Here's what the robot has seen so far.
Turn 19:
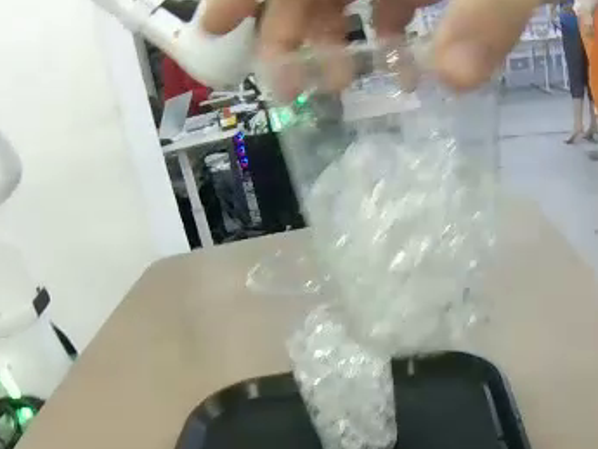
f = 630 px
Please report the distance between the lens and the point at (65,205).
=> 6.1 feet
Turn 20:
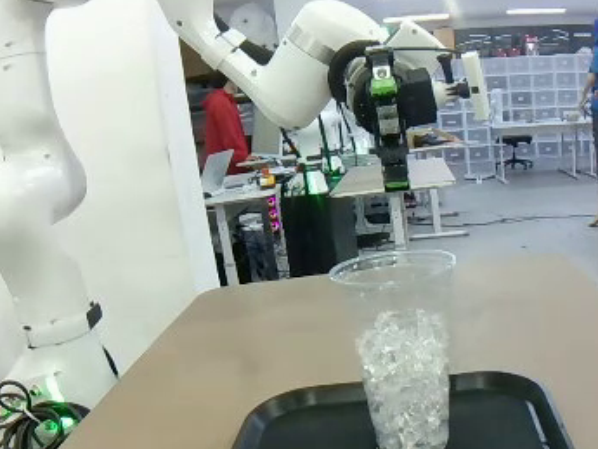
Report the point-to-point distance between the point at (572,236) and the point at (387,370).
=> 14.3 feet
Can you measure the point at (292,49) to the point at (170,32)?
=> 4.3 feet
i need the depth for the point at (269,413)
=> 1.8 feet
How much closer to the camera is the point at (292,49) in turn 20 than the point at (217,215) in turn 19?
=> 9.5 feet
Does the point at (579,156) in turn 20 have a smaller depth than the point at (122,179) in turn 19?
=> no
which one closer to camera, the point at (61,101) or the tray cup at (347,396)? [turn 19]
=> the tray cup at (347,396)
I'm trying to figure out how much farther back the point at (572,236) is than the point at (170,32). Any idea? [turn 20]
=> 7.8 feet
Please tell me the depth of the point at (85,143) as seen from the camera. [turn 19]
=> 5.9 feet
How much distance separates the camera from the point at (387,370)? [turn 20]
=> 1.4 feet
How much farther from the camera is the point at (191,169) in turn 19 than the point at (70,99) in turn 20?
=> 4.2 feet
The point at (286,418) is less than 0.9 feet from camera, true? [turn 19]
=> no
